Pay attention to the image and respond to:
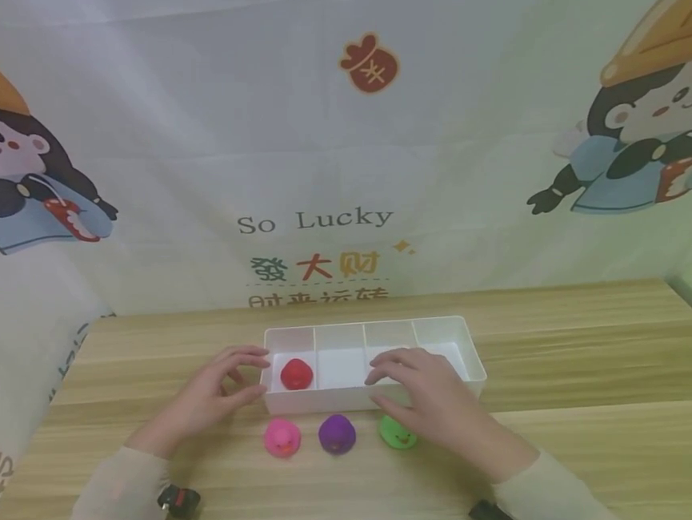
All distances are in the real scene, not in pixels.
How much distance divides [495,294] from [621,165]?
10.82 inches

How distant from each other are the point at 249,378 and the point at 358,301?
0.26m

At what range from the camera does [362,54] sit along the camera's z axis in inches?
16.71

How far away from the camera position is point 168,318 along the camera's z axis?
747 mm

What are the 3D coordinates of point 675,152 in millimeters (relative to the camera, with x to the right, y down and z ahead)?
(413, -150, 561)

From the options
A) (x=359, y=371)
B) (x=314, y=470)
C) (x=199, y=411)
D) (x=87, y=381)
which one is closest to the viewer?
(x=199, y=411)

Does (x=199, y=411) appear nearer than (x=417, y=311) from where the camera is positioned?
Yes

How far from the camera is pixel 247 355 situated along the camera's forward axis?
54.1cm

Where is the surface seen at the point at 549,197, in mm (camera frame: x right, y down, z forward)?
(270, -92, 580)

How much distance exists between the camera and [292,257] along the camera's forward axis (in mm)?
629

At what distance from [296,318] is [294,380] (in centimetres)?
15.9

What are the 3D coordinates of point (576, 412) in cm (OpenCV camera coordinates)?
(28.6, 21.2, 53.8)

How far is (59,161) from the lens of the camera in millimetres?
500

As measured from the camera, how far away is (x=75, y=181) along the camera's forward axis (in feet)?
1.71

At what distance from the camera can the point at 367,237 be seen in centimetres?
60.7

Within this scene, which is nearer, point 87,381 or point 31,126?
point 31,126

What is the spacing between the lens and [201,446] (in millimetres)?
531

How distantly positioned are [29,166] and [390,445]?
616 millimetres

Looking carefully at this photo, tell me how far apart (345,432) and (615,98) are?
1.711 feet

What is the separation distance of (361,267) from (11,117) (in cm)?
50.8

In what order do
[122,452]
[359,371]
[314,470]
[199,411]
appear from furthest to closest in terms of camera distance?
[359,371], [314,470], [199,411], [122,452]

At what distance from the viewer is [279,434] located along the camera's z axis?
19.90 inches

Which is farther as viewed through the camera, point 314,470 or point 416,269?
point 416,269
